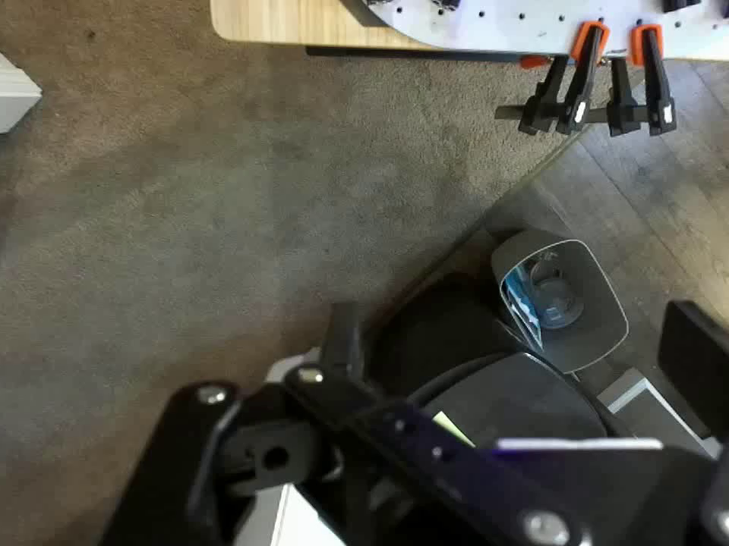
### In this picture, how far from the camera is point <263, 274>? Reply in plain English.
Close to 1.35 metres.

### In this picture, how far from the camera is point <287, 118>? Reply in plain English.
Close to 1.25 metres.

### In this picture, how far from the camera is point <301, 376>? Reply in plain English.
Close to 0.12 metres.

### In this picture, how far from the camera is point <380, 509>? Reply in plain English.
Close to 0.10 metres.

